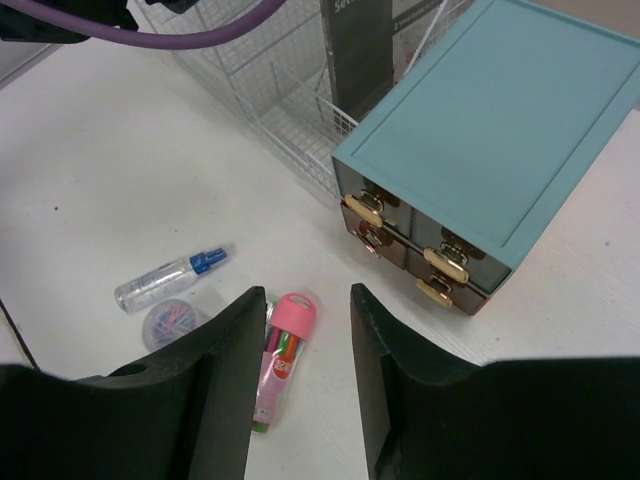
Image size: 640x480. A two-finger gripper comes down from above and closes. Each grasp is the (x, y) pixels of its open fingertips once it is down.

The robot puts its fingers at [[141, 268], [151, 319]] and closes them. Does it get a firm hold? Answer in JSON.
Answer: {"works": true}

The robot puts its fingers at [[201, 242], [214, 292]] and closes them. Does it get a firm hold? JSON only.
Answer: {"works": false, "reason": "off_balance"}

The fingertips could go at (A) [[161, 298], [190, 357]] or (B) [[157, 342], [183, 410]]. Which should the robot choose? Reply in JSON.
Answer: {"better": "A", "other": "finger_hits_object"}

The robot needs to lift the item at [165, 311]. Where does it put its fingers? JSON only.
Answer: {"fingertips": [[158, 301], [207, 349]]}

